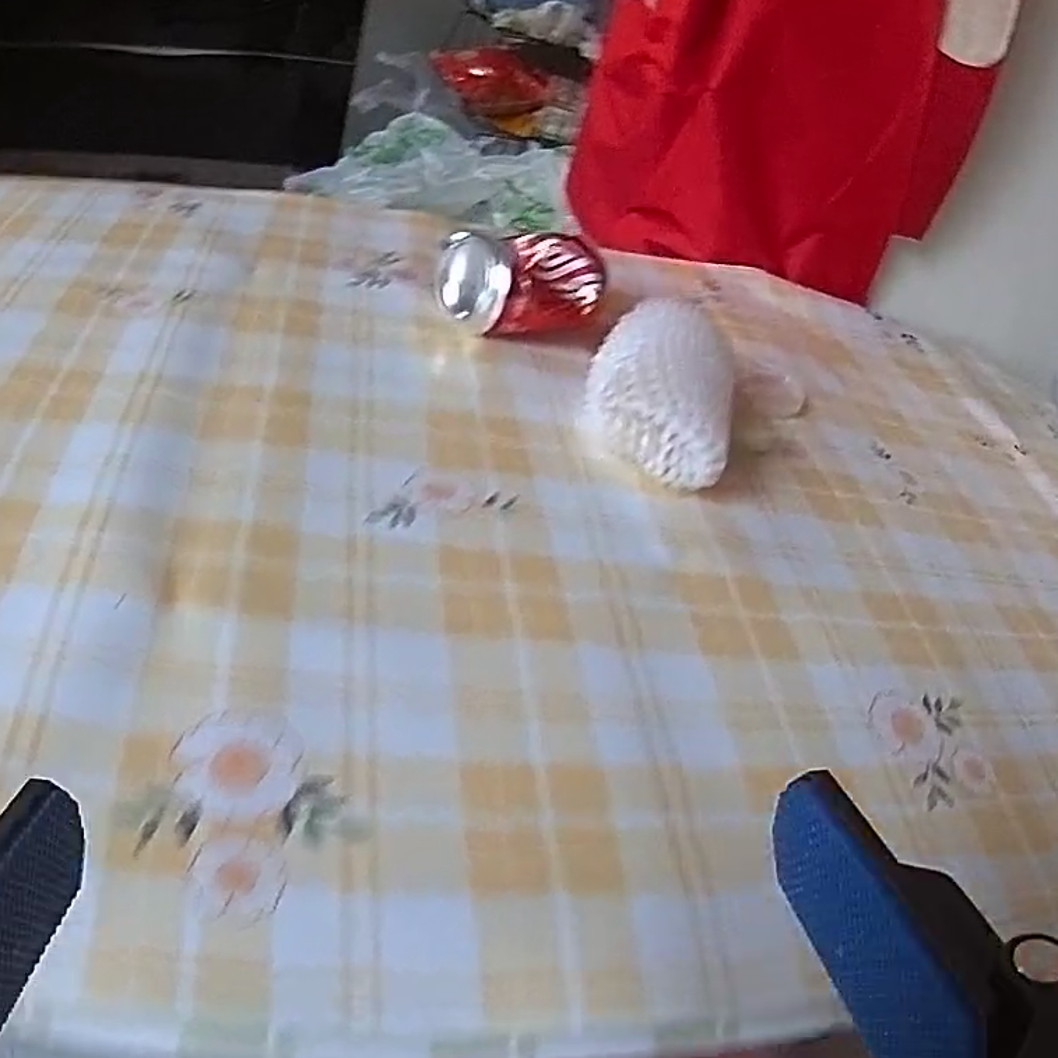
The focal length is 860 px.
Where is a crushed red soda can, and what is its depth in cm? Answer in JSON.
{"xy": [540, 277], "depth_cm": 49.9}
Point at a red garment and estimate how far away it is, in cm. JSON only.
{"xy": [780, 113], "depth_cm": 59.6}
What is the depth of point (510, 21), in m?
1.238
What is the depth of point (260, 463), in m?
0.369
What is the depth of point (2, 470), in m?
0.334
